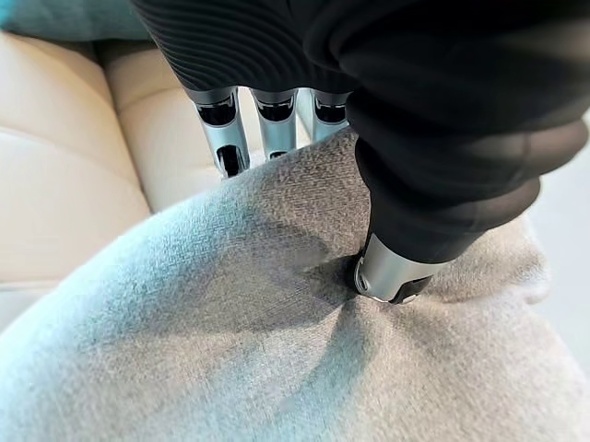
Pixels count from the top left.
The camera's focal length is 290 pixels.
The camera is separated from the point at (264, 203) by 0.09 metres.
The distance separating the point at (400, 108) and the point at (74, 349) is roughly 0.12 metres.
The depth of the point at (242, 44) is 0.07 metres.
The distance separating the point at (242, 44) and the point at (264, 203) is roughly 0.04 metres.
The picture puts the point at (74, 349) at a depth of 0.09 metres.
